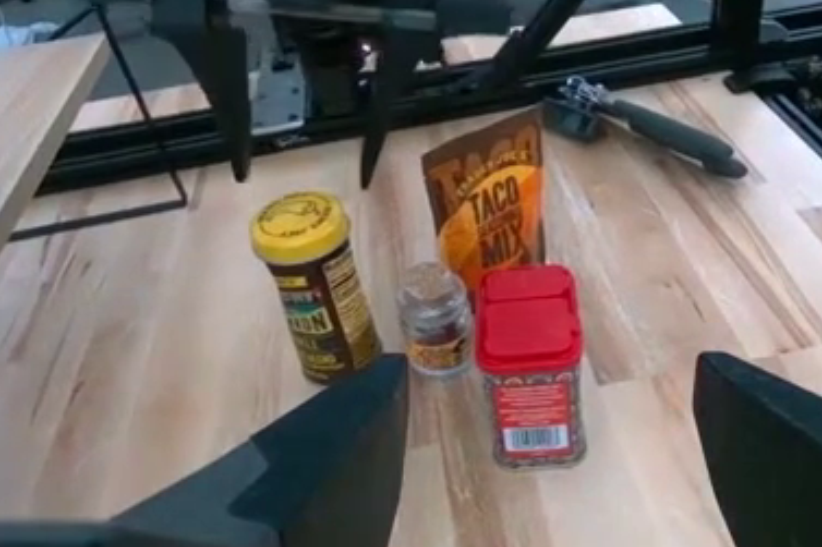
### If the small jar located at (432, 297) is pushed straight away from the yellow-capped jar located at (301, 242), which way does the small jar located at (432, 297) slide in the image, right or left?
right

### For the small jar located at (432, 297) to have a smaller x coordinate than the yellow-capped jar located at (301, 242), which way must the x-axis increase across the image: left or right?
left

